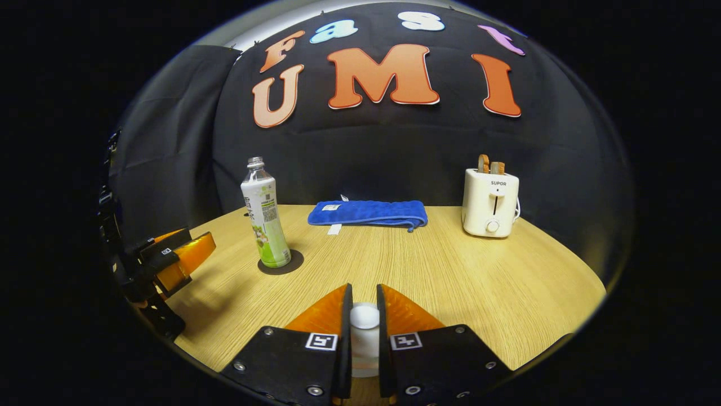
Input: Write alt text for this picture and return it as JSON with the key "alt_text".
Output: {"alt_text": "Fisheye view of a wooden table with a bottle, a folded blue towel and a white toaster in front of a black backdrop with colorful letters, with gripper jaws at the bottom."}
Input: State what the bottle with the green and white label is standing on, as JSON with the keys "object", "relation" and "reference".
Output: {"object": "bottle", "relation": "on", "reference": "dark round coaster"}
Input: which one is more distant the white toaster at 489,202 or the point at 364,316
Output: white toaster
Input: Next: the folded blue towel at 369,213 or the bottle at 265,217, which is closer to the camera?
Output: bottle
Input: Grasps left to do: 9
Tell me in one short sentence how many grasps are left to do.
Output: There are 9 grasps left to do.
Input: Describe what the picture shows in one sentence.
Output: A gripper with orange and black jaws holds a white object at a wooden table where a bottle, a blue towel and a toaster sit before a black curtain with large letters on it.
